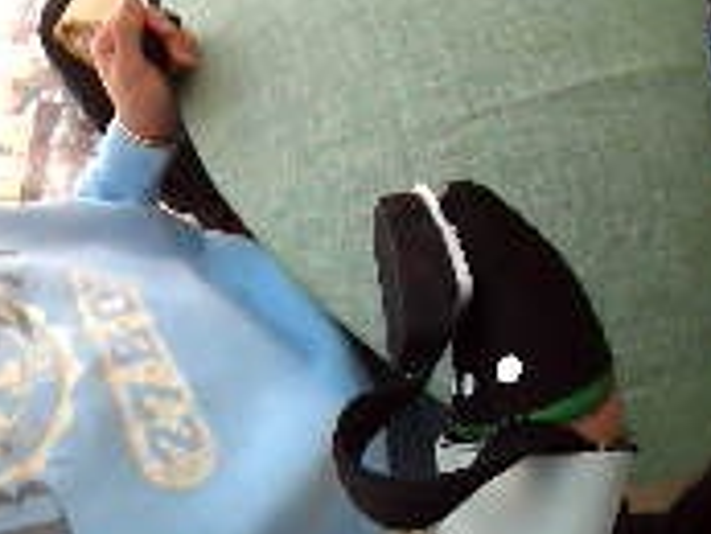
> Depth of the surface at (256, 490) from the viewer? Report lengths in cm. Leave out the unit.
13.1
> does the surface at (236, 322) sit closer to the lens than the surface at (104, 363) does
No
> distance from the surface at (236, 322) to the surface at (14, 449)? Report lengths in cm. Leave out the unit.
14.8
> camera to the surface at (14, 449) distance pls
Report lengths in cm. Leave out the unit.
7.4
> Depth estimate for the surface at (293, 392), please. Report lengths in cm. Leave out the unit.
18.1
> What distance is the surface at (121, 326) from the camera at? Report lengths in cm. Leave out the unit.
14.8
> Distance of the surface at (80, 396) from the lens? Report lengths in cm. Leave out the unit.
11.0
